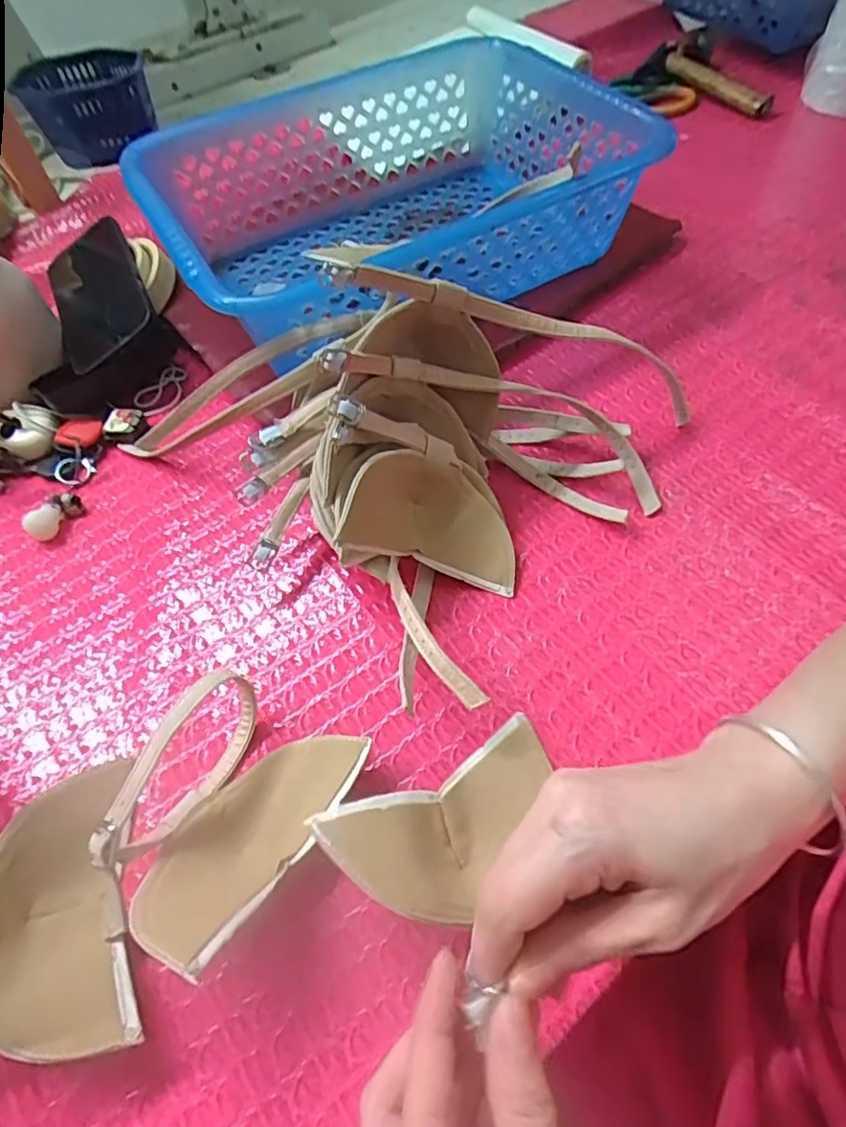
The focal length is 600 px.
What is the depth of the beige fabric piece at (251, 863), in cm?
27.1
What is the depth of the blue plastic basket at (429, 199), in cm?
48.0
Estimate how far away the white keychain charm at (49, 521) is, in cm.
40.5
